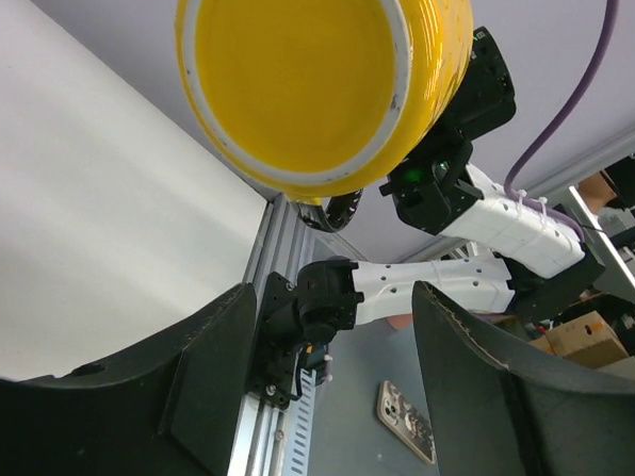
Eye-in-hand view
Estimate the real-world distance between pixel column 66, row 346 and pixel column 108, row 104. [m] 0.342
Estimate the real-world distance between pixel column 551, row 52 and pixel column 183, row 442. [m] 0.720
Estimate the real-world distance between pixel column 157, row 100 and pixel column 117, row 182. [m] 0.219
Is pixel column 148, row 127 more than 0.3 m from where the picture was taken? Yes.
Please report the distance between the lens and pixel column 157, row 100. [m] 0.672
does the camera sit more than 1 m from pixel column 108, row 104 No.
